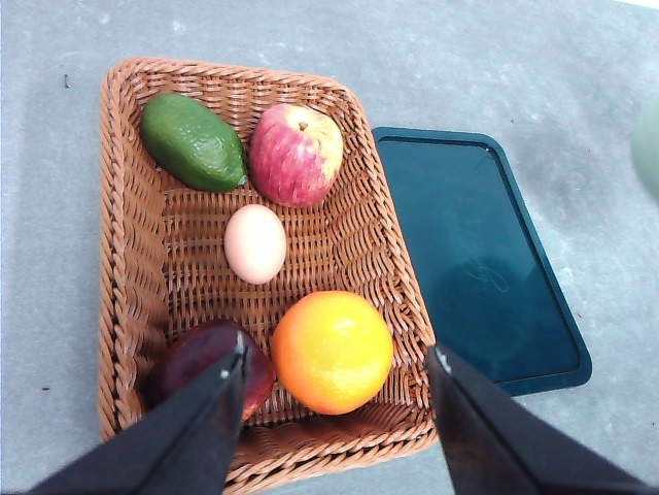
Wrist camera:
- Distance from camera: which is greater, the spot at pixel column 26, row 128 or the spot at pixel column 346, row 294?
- The spot at pixel column 26, row 128.
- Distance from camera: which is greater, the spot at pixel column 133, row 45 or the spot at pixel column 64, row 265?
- The spot at pixel column 133, row 45.
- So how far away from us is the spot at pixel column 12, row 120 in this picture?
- 0.358 meters.
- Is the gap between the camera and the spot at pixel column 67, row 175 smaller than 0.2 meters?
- No.
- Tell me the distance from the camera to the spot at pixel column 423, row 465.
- 0.333 meters.
